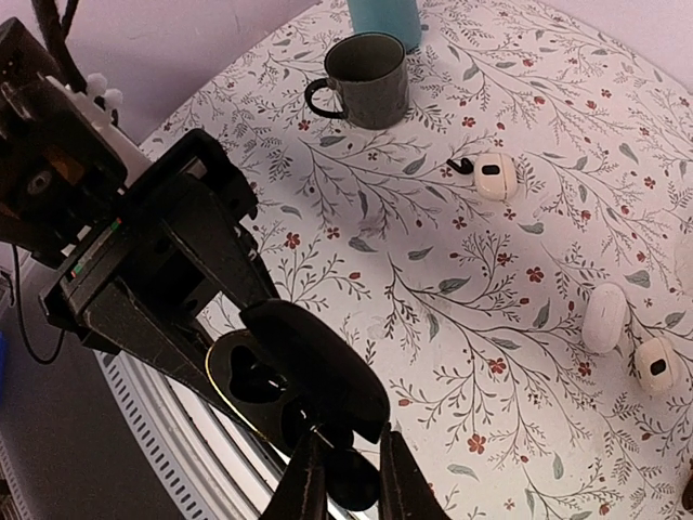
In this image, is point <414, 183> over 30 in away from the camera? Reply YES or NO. NO
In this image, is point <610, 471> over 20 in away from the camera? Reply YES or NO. NO
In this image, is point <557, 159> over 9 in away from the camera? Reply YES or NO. YES
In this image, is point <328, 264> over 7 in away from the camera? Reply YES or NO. YES
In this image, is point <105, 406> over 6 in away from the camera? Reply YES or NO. YES
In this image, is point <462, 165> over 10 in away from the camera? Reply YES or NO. YES
